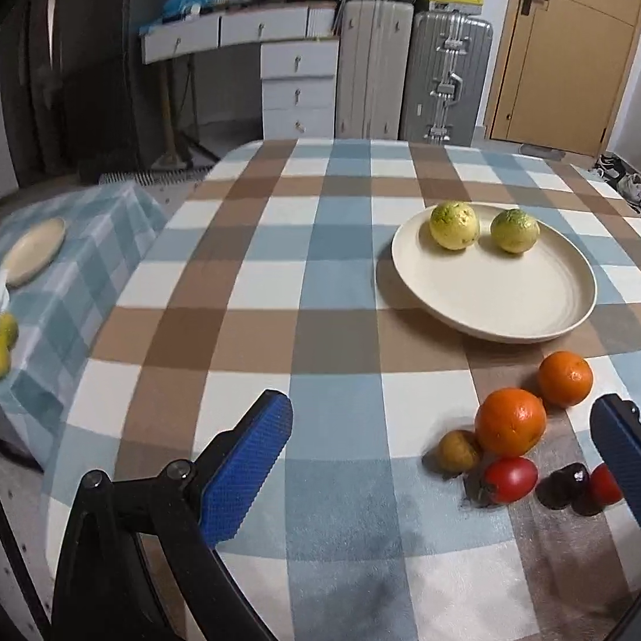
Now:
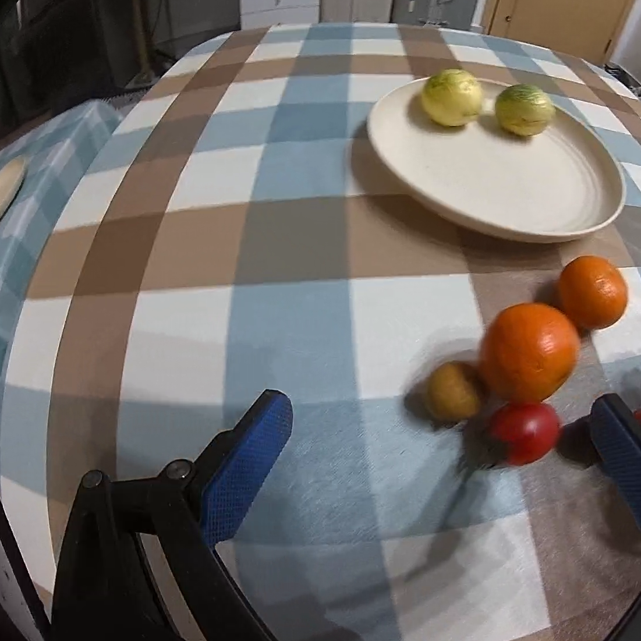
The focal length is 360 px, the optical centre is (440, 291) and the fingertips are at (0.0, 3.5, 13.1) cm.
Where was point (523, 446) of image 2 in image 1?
[508, 488]
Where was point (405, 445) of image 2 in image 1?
[422, 491]
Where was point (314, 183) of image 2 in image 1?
[350, 297]
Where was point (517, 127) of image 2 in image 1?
[509, 247]
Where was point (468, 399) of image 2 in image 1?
[467, 454]
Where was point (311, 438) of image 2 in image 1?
[351, 485]
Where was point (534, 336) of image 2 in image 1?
[511, 408]
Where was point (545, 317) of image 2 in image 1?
[521, 395]
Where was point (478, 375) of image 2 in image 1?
[476, 440]
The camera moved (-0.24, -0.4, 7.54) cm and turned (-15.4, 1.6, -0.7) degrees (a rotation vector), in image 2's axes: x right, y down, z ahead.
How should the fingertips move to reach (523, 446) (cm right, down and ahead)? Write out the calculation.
Same point in image 1: (508, 488)
Lens distortion: too large to triangulate
Depth by eye: about 14.7 cm
Right of the camera: about 3.7 cm
Down from the camera: about 6.9 cm
From the fingertips = (right, down, depth) - fingertips = (3.7, 6.9, 14.7) - (0.0, 3.5, 13.1) = (3.7, 3.4, 1.6) cm
Would closing now pinch that exact spot? no
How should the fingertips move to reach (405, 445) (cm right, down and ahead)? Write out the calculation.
Same point in image 1: (422, 491)
Lens distortion: too large to triangulate
Depth by eye: about 16.4 cm
Right of the camera: about -1.7 cm
Down from the camera: about 7.5 cm
From the fingertips = (right, down, depth) - fingertips = (-1.7, 7.5, 16.4) - (0.0, 3.5, 13.1) = (-1.7, 4.0, 3.3) cm
Would closing now pinch that exact spot? no
